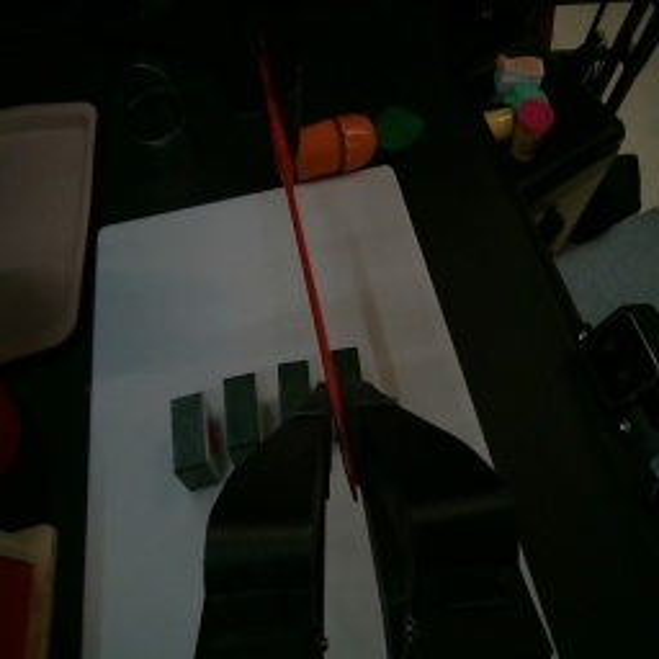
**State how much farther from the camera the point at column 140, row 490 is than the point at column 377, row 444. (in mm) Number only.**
157

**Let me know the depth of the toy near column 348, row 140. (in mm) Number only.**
338

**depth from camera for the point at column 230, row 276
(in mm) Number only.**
313

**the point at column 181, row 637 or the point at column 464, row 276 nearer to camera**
point at column 181, row 637

